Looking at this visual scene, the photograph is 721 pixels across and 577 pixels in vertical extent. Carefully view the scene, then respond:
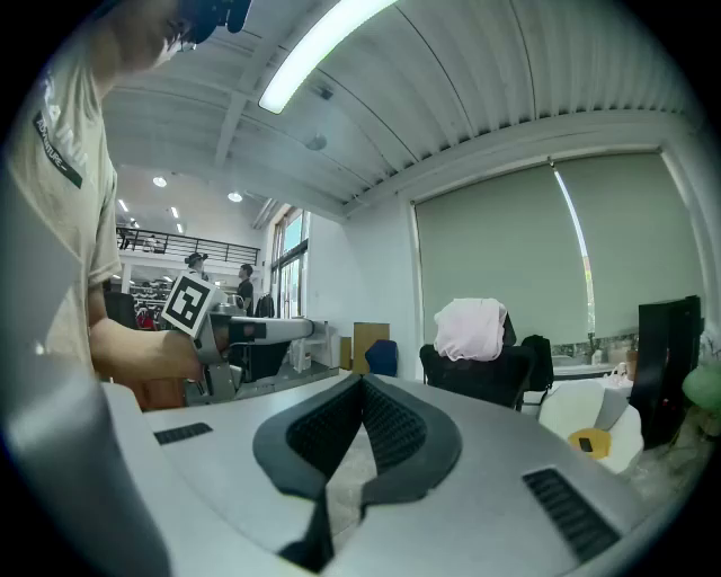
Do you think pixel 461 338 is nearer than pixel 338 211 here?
Yes

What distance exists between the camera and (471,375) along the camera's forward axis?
609mm

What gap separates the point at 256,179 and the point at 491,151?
2727mm

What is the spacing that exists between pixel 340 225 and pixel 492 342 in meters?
2.843

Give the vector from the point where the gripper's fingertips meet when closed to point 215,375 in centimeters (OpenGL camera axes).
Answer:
(-17.9, -5.7, -5.5)

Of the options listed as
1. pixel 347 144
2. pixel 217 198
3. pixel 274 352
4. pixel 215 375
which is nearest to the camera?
pixel 215 375

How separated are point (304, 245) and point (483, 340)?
449.8cm

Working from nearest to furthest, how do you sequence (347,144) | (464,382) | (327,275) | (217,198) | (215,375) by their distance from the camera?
1. (215,375)
2. (464,382)
3. (347,144)
4. (327,275)
5. (217,198)

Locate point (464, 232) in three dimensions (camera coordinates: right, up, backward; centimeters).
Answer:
(113.6, 62.8, -169.0)

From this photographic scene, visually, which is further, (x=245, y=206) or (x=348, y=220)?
(x=245, y=206)

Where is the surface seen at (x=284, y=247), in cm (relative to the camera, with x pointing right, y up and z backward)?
(-275.4, 146.4, -560.1)

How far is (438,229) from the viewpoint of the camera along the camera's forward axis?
74.74 inches

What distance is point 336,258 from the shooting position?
2.895m

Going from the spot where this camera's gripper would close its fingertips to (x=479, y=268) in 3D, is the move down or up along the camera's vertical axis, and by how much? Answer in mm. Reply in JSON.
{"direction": "up", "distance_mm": 264}

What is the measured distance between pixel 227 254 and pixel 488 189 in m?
8.079

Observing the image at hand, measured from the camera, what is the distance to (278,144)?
4.730 ft

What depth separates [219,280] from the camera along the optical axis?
589.4 cm

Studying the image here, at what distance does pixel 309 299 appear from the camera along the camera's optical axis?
3.418m

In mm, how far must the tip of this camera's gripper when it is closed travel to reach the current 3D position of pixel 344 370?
2586

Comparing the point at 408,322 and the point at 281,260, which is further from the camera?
the point at 281,260

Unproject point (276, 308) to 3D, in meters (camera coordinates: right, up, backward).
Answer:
(-2.994, -0.669, -5.537)

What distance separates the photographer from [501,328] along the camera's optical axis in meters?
0.545

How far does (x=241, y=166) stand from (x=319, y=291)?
2.332 meters

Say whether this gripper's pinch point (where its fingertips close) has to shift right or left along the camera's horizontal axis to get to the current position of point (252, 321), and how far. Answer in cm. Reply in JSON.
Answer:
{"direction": "left", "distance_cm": 12.6}

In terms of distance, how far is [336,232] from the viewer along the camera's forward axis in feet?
9.676

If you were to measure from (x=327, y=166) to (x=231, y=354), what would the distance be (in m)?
2.376

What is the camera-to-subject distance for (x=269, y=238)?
249.96 inches
